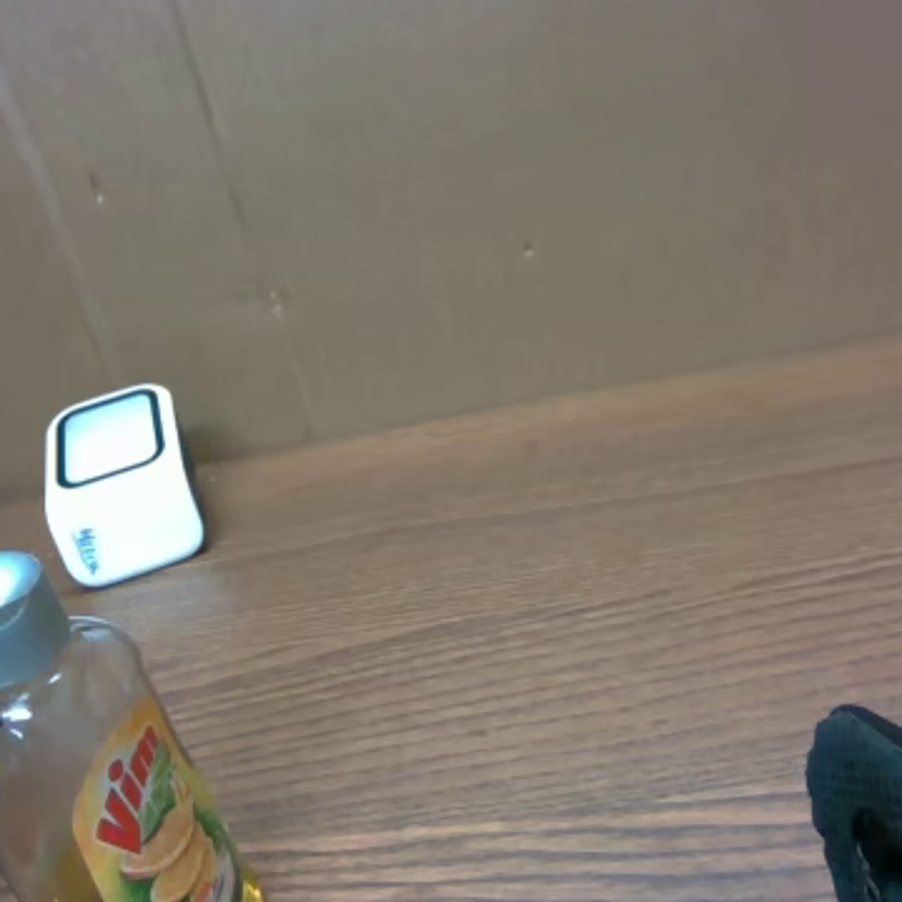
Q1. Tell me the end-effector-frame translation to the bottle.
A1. 8.6 cm to the left, 11.5 cm down and 8.5 cm forward to get there.

